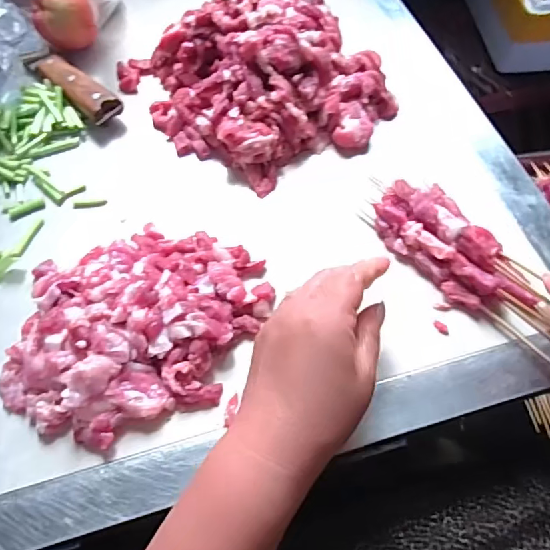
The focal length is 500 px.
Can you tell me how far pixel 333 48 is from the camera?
0.49m

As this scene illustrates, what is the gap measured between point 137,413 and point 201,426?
4.4 cm

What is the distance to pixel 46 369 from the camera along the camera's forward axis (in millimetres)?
332

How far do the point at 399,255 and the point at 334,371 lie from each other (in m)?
0.16

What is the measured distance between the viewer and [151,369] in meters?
0.35

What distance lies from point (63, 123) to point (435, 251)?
1.164 feet

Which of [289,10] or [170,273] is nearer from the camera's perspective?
[170,273]

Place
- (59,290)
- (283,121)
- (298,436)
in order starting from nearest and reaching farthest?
1. (298,436)
2. (59,290)
3. (283,121)

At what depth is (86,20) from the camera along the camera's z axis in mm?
497

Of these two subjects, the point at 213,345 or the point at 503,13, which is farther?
the point at 503,13

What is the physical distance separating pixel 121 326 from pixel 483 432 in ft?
2.27

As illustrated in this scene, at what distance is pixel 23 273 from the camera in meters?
0.40

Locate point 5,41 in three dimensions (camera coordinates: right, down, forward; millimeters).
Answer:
(-255, -220, 463)

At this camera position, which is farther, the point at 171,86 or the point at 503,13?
the point at 503,13

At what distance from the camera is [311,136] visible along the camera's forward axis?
1.504 ft

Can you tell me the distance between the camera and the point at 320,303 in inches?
11.42

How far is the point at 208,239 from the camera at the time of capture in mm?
411

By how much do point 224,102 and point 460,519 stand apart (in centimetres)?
37.9

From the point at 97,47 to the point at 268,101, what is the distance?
23.1 cm

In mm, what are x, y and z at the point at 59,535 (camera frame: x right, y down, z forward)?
(-132, 159, 307)

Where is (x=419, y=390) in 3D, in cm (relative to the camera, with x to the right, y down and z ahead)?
(10.0, 8.0, 35.5)

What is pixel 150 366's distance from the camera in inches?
13.82

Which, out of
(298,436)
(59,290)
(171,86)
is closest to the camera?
(298,436)
